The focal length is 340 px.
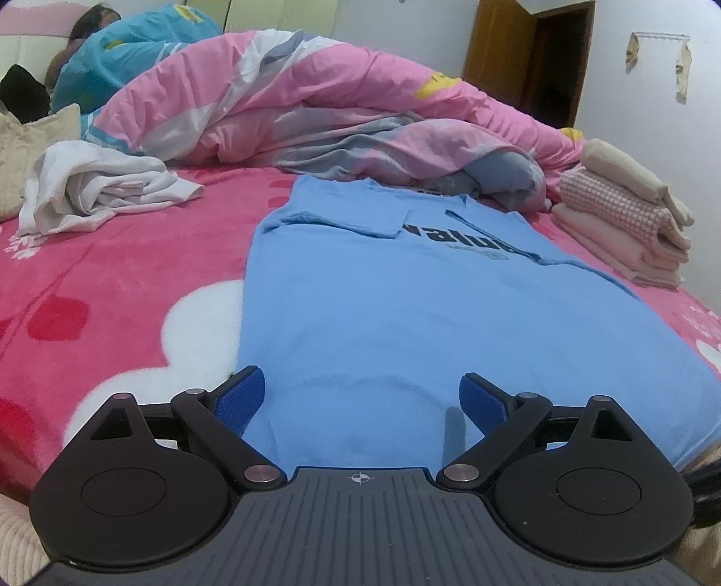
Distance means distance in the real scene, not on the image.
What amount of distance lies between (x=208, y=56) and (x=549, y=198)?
2.733 ft

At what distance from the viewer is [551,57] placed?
1889mm

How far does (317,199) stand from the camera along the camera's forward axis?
0.406 metres

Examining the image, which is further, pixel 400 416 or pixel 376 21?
pixel 376 21

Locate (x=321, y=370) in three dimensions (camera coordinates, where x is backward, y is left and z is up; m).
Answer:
(-0.160, 0.019, -0.035)

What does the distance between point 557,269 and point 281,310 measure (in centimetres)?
35.1

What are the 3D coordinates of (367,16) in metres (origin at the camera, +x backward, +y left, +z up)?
(-1.864, -0.043, 2.081)

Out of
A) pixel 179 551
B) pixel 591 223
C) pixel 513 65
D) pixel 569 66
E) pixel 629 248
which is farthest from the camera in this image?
pixel 513 65

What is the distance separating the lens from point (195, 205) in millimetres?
341

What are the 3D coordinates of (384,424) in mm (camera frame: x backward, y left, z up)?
(-142, -10, -56)

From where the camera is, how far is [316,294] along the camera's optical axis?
214mm

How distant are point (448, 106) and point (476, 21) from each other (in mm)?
2095

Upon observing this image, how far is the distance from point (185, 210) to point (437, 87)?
1.756ft

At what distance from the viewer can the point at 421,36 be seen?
1.966m

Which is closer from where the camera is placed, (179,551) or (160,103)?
(179,551)

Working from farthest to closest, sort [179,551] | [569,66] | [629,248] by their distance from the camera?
[569,66], [629,248], [179,551]

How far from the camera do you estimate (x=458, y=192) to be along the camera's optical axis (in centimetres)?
63.3

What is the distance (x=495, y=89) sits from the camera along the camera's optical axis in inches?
81.11

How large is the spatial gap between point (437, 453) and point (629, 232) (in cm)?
61.0

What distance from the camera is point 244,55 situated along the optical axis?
1.320 feet

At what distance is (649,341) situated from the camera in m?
0.255

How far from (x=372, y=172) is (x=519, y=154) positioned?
0.291 metres
